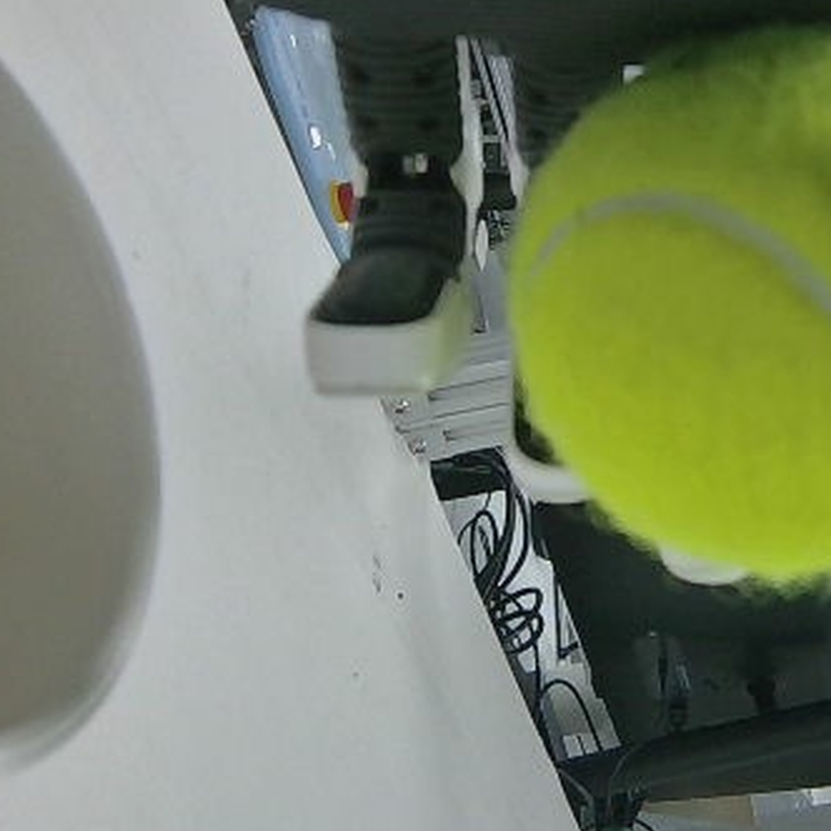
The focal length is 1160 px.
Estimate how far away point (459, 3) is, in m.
0.098
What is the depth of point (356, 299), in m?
0.148
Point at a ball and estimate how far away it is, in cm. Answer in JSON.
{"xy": [762, 334], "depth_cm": 9.8}
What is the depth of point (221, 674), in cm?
38.5
